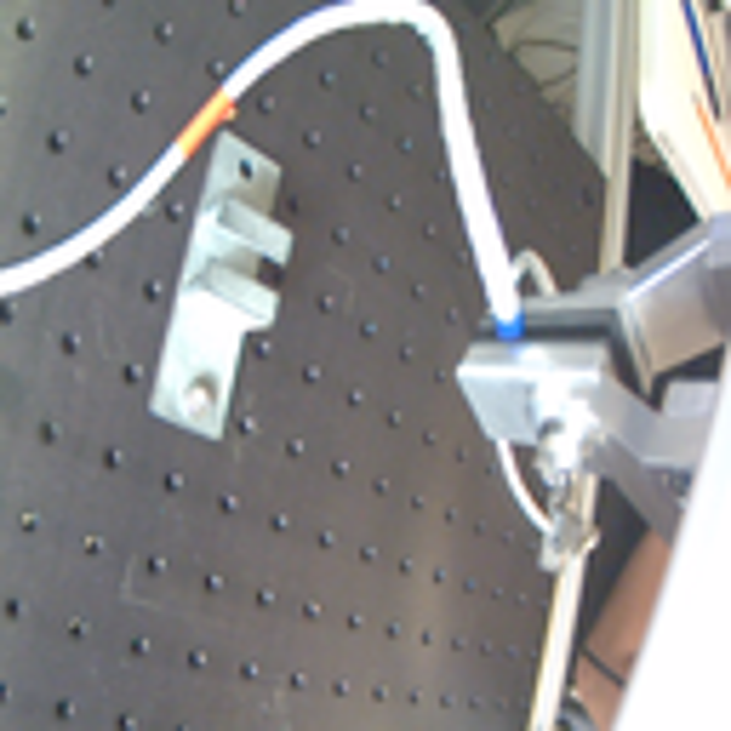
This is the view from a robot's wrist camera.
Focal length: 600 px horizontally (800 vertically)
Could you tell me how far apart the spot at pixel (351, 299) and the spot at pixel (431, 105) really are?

9.7 centimetres

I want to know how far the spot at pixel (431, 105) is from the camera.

30.5 centimetres

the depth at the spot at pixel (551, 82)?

141.2 centimetres

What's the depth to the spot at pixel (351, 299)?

27.2 centimetres

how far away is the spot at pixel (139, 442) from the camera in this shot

21.3 centimetres

